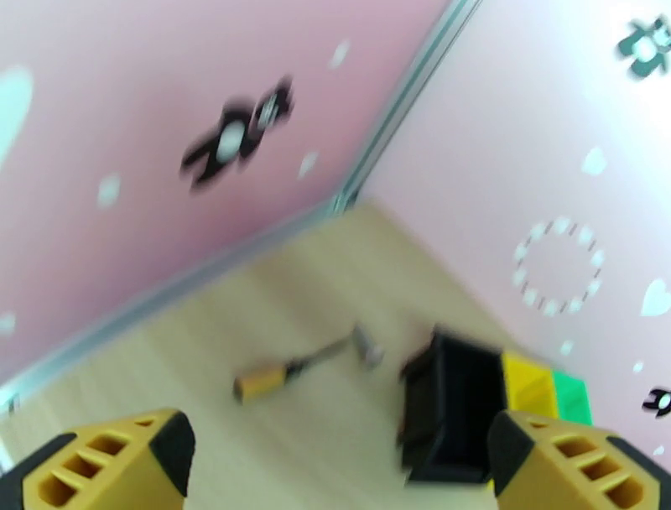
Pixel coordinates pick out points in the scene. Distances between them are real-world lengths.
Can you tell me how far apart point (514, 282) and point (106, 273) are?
1.988 feet

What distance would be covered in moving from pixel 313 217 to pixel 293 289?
0.639ft

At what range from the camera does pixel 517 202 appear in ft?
1.662

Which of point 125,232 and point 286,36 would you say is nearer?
point 286,36

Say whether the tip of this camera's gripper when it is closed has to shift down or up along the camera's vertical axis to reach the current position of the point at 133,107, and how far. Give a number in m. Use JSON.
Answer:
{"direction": "up", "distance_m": 0.161}

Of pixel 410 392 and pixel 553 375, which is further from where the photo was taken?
pixel 553 375

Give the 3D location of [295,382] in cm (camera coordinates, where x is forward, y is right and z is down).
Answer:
(36.6, -4.5, 13.0)

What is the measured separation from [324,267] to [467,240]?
0.266 metres

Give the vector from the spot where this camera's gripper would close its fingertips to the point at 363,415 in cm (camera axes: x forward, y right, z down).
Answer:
(28.2, 2.7, 12.6)

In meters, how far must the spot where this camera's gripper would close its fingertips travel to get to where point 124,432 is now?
0.061

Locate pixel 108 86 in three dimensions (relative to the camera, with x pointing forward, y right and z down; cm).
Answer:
(17.4, -15.5, -11.7)

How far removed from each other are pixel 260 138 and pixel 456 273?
428 mm

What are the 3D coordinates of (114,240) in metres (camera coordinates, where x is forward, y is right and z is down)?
(0.285, -0.213, -0.020)

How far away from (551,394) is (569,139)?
380 millimetres

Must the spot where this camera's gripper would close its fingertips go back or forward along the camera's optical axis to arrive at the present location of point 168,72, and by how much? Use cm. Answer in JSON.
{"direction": "forward", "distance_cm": 11.8}

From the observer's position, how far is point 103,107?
183 millimetres

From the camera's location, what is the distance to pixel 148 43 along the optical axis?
0.173 m

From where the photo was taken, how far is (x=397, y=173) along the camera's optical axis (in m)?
0.612

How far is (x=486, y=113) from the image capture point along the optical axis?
0.477 metres

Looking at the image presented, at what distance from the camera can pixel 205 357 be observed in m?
0.337

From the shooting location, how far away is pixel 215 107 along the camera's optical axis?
0.278 meters

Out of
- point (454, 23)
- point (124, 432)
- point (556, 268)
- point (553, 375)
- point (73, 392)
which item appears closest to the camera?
point (124, 432)

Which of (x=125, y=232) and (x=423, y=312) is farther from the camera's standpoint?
(x=423, y=312)

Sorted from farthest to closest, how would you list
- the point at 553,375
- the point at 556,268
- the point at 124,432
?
the point at 556,268 > the point at 553,375 > the point at 124,432

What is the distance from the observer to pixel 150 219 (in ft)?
1.025

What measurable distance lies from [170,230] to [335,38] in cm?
27.2

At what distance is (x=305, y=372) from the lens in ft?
1.242
